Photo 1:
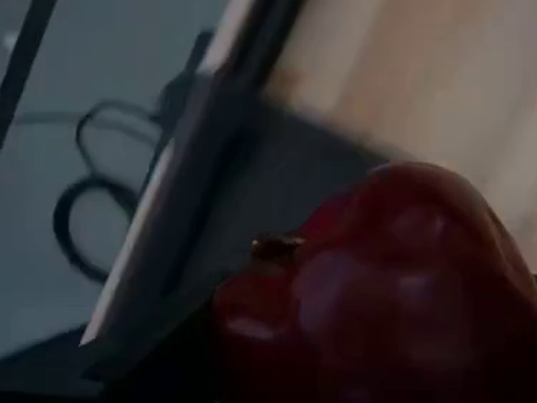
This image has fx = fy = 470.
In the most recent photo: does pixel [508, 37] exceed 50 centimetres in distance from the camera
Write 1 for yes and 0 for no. 0
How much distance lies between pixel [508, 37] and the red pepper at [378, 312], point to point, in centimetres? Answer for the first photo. 19.9
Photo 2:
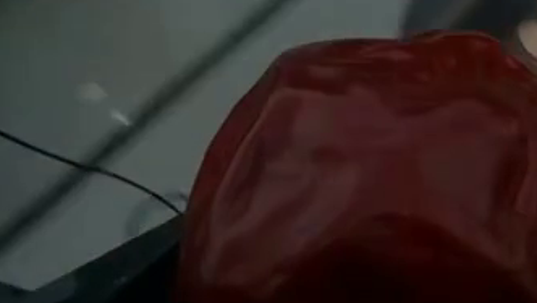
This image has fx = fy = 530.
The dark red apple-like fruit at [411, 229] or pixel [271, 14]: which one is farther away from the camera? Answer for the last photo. pixel [271, 14]
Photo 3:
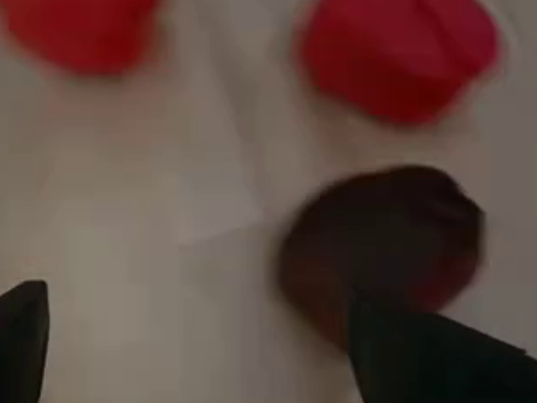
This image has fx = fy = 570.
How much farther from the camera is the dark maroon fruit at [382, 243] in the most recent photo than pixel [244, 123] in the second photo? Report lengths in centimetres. 14.0
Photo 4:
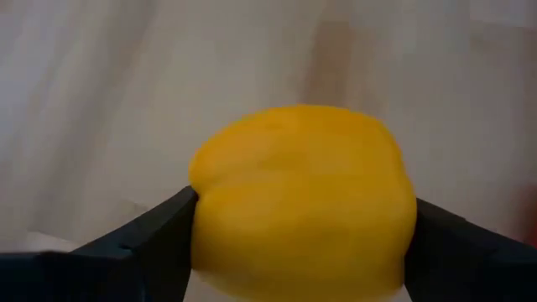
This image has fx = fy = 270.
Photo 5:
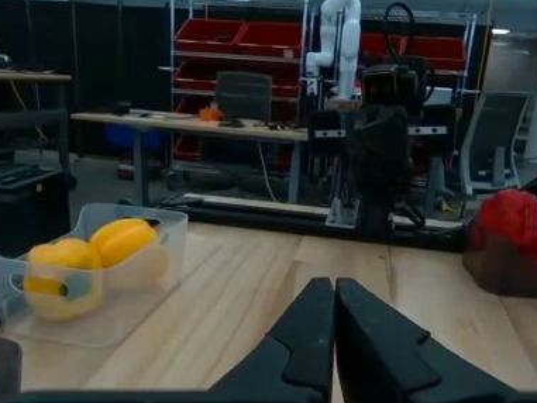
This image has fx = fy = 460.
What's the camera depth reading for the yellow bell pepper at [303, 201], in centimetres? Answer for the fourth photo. 8.2
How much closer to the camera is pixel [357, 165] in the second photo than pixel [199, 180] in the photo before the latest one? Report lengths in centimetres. 2.9
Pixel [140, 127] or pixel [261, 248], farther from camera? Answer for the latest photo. pixel [140, 127]
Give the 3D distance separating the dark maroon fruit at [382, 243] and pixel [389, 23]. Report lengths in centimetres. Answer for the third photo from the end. 8.2
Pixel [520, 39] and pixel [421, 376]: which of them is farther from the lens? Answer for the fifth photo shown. pixel [520, 39]
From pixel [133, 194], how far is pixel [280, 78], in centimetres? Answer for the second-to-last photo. 10.9
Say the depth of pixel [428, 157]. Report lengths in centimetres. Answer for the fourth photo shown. 15.3
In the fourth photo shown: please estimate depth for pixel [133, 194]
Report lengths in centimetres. 15.1
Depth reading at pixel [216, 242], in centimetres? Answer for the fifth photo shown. 71.8
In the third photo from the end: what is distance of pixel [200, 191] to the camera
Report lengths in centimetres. 25.9
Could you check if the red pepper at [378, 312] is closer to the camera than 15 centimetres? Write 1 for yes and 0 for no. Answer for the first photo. 1
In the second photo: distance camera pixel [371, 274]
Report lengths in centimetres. 6.5
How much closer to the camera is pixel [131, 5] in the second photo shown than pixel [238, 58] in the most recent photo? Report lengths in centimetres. 189.5
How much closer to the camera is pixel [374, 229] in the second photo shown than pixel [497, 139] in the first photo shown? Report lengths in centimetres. 15.6
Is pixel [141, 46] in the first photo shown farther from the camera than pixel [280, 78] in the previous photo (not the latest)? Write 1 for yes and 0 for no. 1
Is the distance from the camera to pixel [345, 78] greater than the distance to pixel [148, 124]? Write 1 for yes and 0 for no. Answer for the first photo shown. 0
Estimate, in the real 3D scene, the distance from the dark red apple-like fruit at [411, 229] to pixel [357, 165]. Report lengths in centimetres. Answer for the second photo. 1.1
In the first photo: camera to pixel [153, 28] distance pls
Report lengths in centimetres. 127.9
